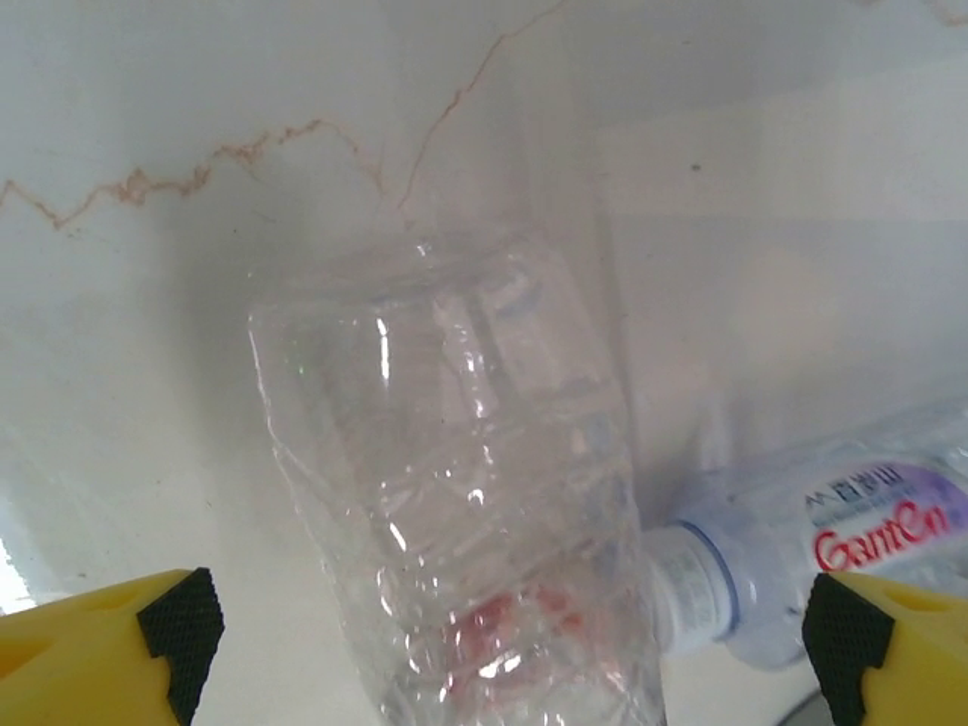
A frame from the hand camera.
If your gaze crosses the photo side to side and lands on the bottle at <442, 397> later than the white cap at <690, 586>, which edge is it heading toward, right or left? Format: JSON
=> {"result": "left"}
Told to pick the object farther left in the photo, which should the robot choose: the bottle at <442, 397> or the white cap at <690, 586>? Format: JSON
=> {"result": "the bottle"}
